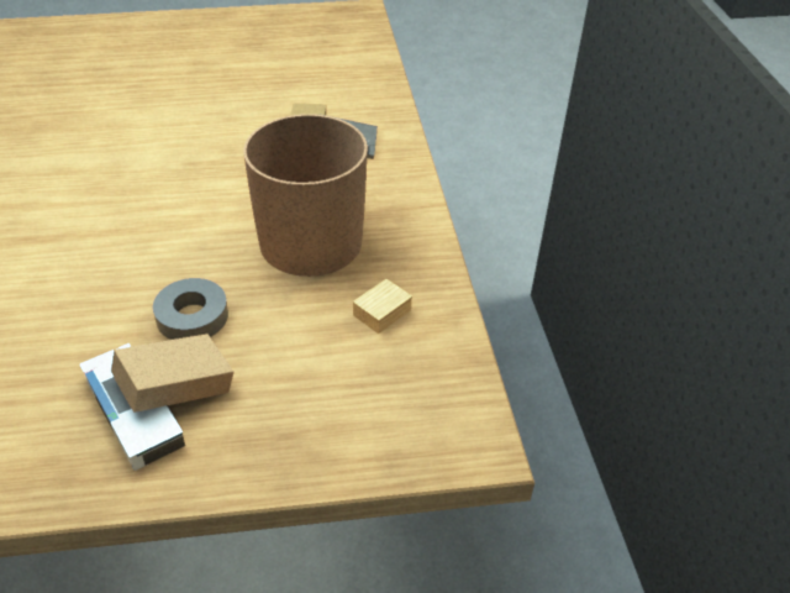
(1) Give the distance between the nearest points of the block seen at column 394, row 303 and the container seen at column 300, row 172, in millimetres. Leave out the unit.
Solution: 56
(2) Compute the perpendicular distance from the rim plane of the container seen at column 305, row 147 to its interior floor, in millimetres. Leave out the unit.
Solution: 115
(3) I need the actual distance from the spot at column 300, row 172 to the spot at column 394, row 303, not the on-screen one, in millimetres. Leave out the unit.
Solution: 199
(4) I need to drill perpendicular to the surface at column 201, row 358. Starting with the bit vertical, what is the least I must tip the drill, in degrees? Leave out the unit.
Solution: 19
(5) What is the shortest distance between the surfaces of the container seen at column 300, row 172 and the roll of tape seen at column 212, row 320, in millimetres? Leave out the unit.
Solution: 67
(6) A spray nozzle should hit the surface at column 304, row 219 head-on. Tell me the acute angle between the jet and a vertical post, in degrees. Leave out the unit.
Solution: 88
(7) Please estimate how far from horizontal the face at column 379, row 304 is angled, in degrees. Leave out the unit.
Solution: 0
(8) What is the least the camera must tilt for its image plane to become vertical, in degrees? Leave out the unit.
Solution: 44
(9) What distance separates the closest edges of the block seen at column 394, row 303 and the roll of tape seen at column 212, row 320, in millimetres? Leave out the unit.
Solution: 124
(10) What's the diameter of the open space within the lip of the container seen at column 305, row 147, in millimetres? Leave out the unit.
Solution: 116
